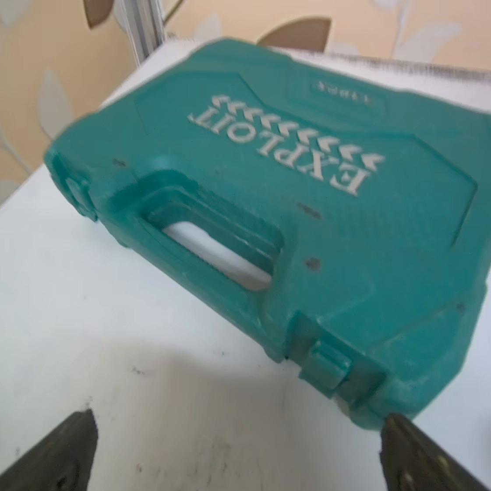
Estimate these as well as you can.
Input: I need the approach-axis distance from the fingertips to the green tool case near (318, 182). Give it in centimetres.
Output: Approximately 9.1 centimeters.
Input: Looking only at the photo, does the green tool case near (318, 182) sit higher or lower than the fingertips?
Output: Higher.
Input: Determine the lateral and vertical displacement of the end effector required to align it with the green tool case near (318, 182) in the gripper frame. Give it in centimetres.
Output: Right by 4.2 centimeters and up by 5.4 centimeters.
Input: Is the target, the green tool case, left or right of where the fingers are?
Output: Right.
